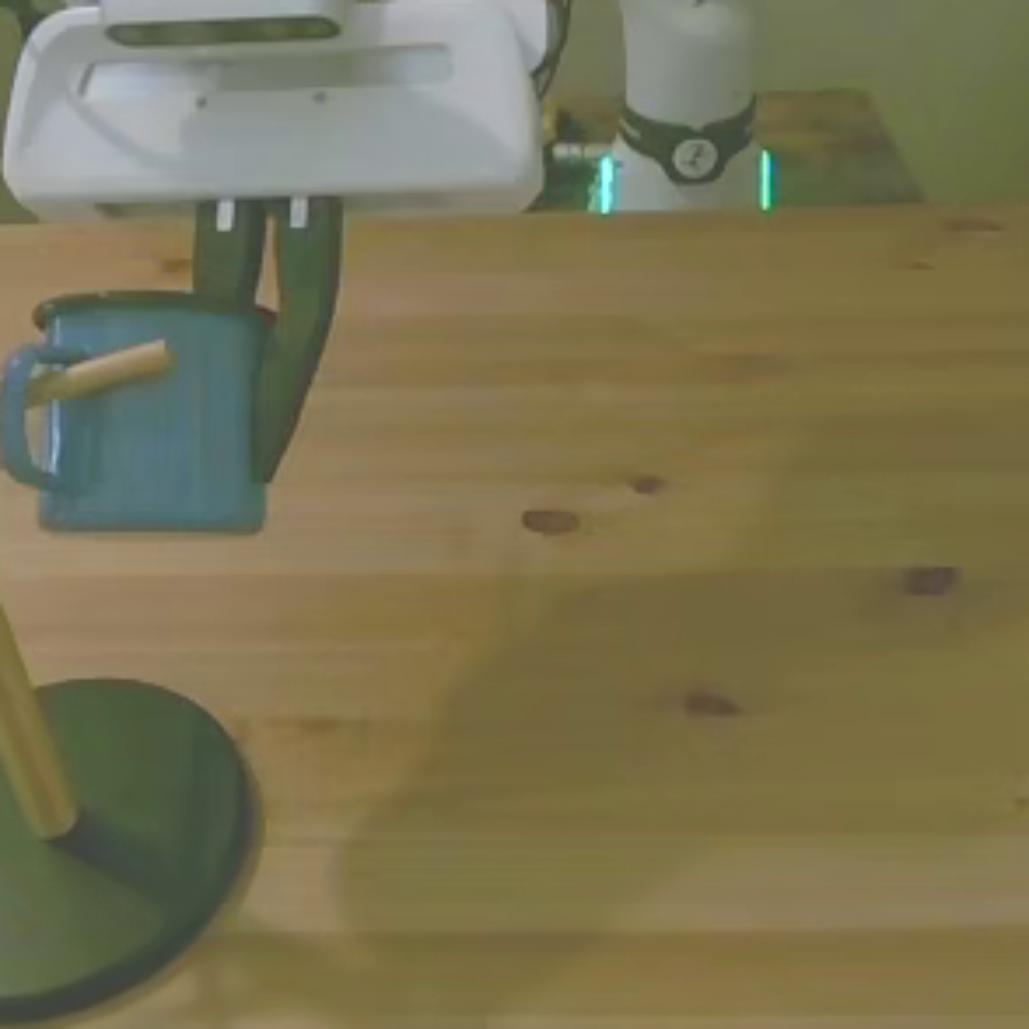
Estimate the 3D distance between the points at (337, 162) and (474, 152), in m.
0.049
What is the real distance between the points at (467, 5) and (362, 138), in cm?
6.2
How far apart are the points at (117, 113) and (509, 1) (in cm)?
15.0
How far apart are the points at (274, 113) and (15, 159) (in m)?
0.099
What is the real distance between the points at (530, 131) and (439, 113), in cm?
3.3
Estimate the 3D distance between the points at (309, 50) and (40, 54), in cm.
10.1
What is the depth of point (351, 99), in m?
0.499
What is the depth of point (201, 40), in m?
0.516
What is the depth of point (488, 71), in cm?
49.5
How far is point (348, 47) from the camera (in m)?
0.507
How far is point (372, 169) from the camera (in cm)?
49.3
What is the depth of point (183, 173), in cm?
50.2
